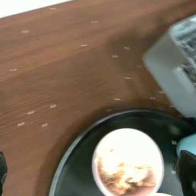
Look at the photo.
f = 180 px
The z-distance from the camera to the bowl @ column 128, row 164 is 31.7 centimeters.
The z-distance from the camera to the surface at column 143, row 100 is 39.4 centimeters.
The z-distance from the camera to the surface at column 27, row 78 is 35.8 centimeters.
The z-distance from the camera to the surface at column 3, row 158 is 9.2 centimeters.
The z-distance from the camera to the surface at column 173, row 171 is 35.5 centimeters.
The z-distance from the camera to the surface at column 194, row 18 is 36.1 centimeters.
